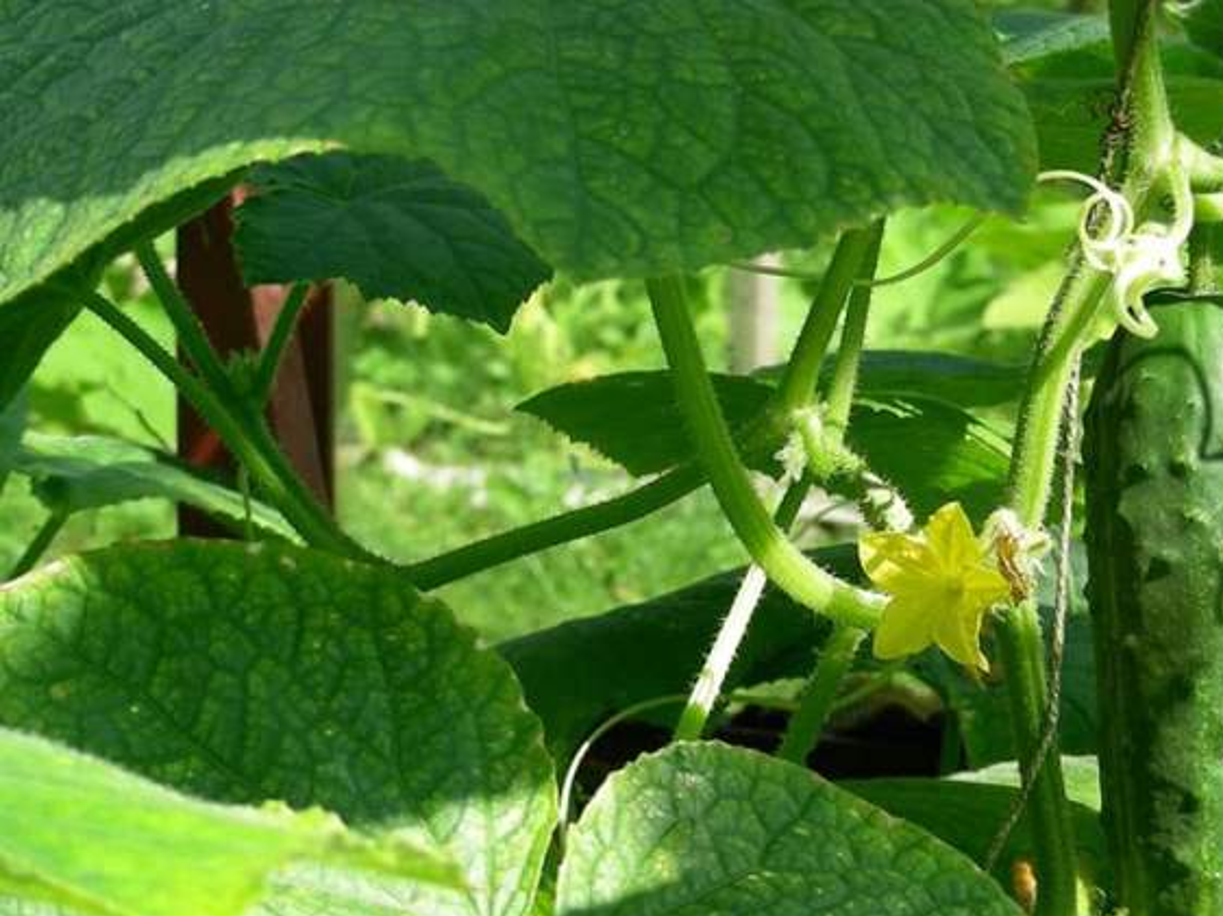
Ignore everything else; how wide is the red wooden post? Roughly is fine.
6 centimetres.
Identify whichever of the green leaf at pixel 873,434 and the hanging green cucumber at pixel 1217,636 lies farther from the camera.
The green leaf.
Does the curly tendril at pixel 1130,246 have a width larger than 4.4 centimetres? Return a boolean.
False
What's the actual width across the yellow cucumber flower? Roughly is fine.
3 centimetres.
